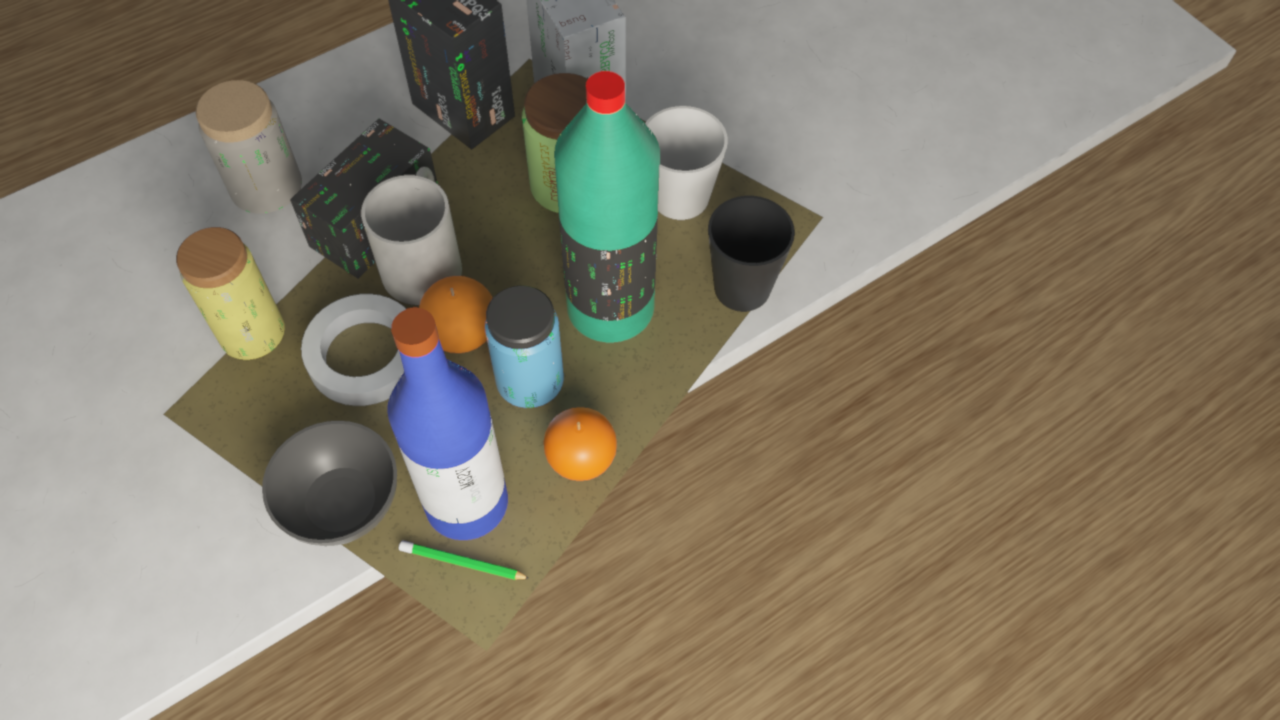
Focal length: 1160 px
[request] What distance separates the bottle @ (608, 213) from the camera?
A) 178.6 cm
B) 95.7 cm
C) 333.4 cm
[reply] B
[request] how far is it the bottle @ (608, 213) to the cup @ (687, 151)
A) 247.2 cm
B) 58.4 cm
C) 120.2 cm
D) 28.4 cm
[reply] D
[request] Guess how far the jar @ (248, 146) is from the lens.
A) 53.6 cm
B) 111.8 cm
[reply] B
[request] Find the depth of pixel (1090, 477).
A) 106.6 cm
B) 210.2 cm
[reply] B
